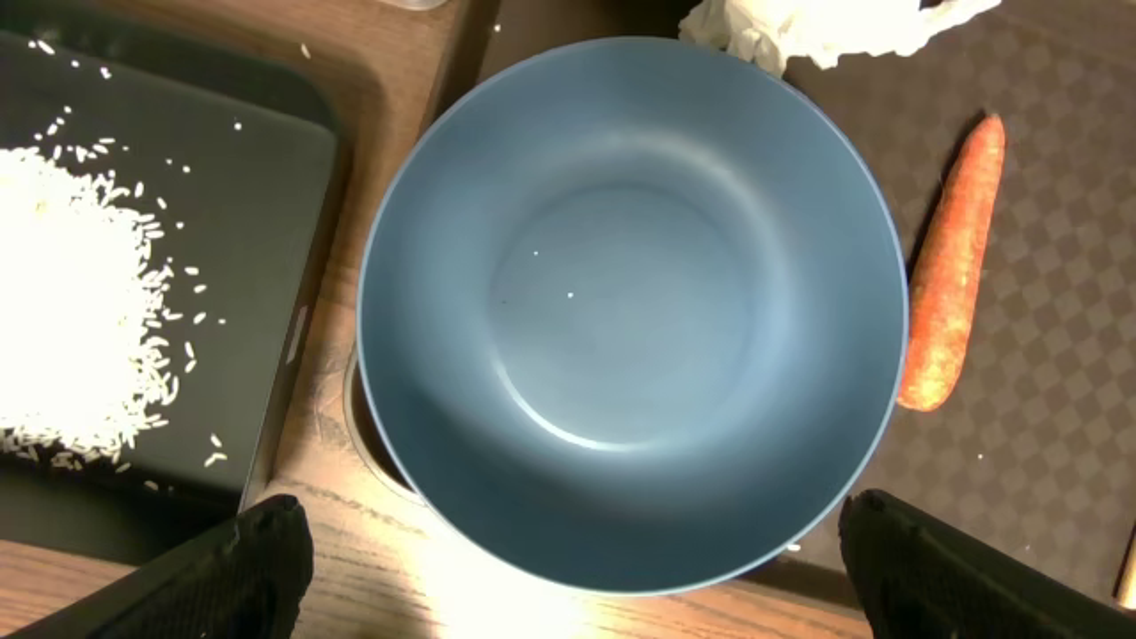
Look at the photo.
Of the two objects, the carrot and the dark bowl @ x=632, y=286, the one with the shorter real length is the carrot.
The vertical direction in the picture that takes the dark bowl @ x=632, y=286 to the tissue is up.
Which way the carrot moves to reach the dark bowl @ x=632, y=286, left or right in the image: left.
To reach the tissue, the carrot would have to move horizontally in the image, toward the left.
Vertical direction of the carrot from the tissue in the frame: down
